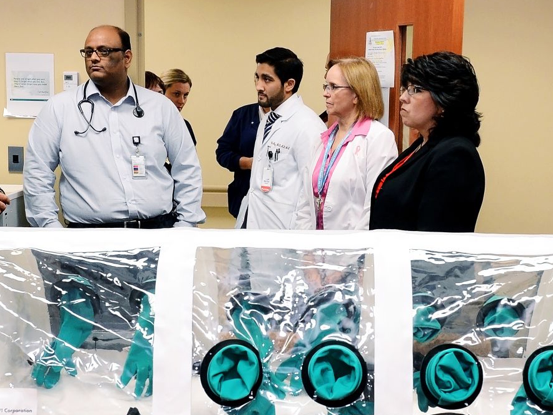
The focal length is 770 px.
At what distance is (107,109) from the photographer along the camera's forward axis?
2.88 metres

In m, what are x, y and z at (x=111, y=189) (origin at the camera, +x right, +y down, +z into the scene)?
(-0.59, -0.07, 2.81)

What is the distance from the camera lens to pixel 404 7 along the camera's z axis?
3026 mm

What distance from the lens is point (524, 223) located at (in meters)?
4.20

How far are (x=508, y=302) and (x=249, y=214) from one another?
1916mm

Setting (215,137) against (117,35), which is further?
(215,137)

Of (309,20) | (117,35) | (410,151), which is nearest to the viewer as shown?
(410,151)

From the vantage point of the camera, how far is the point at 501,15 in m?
4.04

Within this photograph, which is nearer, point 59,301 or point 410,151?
point 59,301

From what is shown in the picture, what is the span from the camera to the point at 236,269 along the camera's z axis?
1471 mm

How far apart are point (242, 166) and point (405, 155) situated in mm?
1703

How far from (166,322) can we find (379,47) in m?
2.18

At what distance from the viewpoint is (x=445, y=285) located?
4.67 feet

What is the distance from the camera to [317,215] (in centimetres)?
283

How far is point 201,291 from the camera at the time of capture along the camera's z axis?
1.44 m

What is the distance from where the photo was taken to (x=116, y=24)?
408 cm

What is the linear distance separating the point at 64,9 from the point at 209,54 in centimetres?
227

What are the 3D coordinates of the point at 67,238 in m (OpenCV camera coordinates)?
(-0.40, 0.06, 1.50)

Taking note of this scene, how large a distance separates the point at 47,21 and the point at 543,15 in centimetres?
263

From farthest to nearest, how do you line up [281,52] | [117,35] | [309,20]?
[309,20] > [281,52] > [117,35]

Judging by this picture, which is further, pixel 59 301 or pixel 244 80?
pixel 244 80

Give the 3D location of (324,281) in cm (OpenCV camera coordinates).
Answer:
(9, 14, 145)

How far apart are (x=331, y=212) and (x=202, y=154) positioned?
371 centimetres
